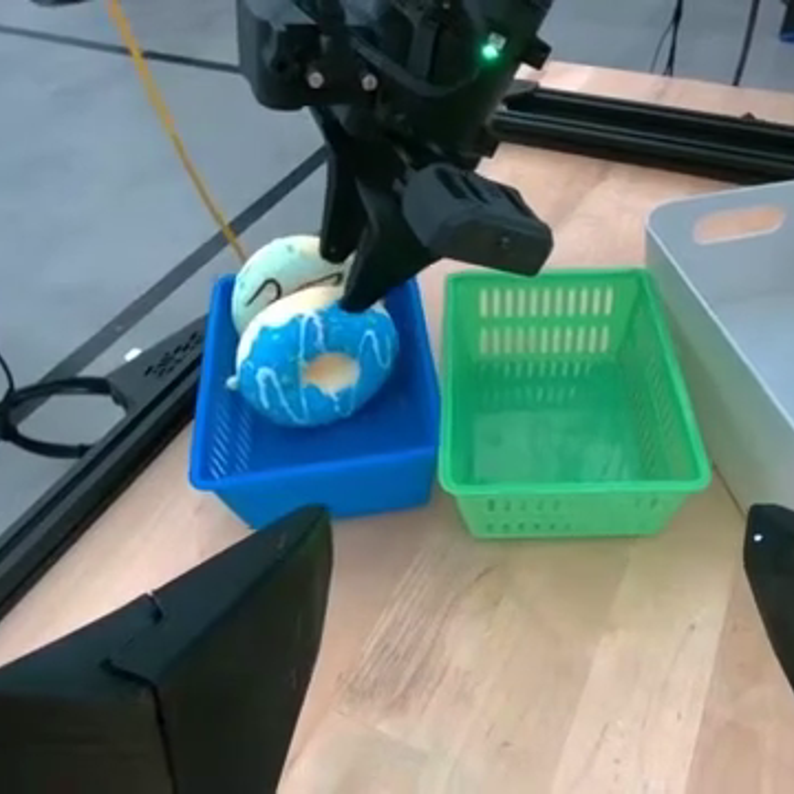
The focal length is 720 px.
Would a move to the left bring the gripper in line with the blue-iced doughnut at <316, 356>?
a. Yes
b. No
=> a.
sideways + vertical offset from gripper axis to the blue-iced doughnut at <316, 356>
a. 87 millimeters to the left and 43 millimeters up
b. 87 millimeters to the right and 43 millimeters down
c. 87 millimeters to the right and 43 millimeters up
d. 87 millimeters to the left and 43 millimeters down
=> d.
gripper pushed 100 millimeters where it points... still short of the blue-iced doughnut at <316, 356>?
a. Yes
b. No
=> a.
